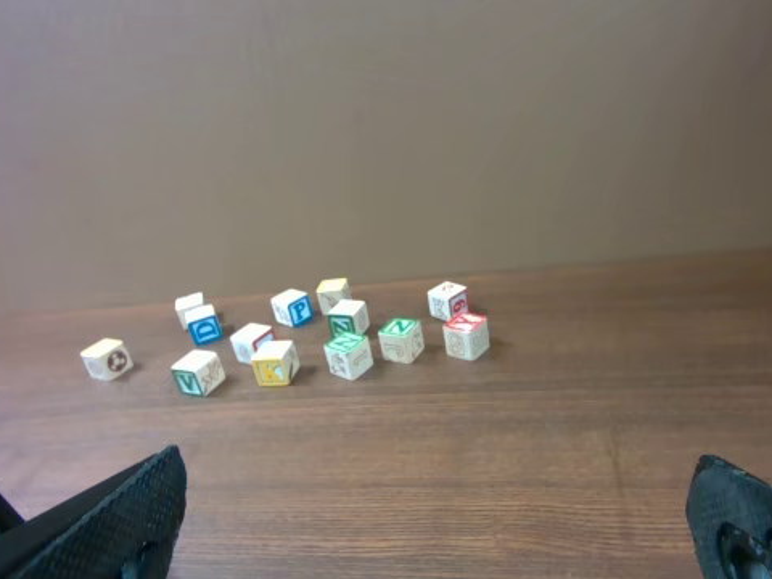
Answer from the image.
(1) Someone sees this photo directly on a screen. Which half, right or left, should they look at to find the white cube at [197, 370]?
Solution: left
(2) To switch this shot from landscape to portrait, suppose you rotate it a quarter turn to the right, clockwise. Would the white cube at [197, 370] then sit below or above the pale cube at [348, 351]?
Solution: above
